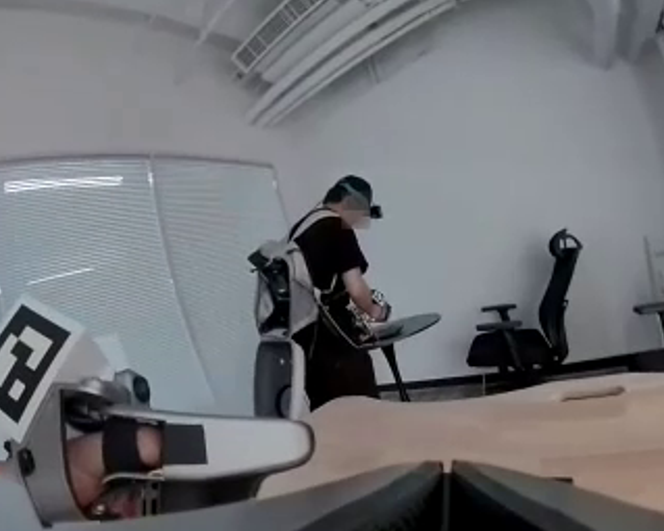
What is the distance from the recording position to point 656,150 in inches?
45.90

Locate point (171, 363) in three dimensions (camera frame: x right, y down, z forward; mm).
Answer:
(-1057, 587, 2023)

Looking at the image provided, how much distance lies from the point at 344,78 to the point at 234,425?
3.03 meters

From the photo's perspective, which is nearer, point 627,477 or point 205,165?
point 627,477

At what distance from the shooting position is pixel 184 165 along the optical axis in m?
2.40

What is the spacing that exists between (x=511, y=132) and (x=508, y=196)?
440 mm

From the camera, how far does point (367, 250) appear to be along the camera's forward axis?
8.371ft

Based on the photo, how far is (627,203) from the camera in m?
1.32

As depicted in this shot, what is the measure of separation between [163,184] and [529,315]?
267.4cm

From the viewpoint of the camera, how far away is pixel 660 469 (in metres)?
0.16

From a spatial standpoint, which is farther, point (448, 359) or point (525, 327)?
point (448, 359)

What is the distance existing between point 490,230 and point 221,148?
7.156 ft

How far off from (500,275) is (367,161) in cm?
137.7

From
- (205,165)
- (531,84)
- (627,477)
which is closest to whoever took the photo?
(627,477)

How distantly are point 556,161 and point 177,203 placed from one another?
8.379ft

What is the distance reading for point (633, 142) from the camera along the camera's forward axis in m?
1.26

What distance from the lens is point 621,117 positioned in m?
1.30

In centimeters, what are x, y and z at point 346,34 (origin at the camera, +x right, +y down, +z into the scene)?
(-0.1, -157.2, 200.5)

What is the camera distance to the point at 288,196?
3.08 m

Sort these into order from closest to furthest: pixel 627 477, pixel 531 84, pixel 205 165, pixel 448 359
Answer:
pixel 627 477 → pixel 531 84 → pixel 448 359 → pixel 205 165

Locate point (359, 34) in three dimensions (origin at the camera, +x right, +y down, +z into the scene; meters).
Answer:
(0.085, -1.641, 2.075)

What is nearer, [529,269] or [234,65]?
[529,269]

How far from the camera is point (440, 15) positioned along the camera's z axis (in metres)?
2.07
